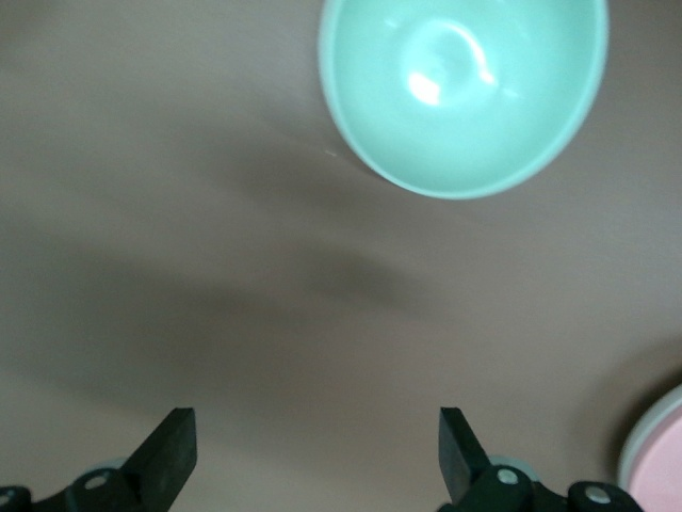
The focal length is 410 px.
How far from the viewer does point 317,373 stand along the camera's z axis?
319 mm

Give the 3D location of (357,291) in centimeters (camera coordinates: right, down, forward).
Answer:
(0.9, 2.2, 29.6)

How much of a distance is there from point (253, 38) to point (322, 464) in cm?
32.5

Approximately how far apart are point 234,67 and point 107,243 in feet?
0.479

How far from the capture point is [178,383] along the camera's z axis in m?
0.319

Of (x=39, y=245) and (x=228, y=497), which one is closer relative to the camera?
(x=39, y=245)

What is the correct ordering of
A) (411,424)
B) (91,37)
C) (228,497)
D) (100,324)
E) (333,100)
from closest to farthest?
(333,100), (91,37), (100,324), (411,424), (228,497)

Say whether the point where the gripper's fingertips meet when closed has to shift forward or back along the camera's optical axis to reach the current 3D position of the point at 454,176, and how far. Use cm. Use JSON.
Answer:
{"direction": "forward", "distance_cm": 6.8}

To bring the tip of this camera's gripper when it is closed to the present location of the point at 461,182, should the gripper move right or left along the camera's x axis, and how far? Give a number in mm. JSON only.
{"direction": "right", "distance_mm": 75}

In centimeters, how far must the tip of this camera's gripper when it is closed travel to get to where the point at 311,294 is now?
13.8

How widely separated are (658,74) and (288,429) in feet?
1.170

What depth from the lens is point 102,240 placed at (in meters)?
0.279

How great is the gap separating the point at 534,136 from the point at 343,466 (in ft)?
0.969

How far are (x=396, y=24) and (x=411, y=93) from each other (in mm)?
37

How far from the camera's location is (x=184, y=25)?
23.7 centimetres

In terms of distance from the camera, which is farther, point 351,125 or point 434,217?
point 434,217

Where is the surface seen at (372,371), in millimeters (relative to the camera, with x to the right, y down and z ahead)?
(22, 86, 319)

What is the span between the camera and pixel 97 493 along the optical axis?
0.099 metres

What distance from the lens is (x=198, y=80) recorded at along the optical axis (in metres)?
0.247

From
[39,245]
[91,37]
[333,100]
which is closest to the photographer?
[333,100]

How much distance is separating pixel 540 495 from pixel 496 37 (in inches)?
8.76

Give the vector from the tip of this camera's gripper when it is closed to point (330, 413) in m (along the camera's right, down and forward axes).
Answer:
(-0.001, 0.061, 0.168)

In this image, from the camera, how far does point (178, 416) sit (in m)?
0.140

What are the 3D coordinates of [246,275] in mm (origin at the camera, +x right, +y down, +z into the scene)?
(-68, 11, 290)

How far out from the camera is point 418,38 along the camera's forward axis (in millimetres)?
229

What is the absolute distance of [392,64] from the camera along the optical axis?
0.766ft

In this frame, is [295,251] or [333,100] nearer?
[333,100]
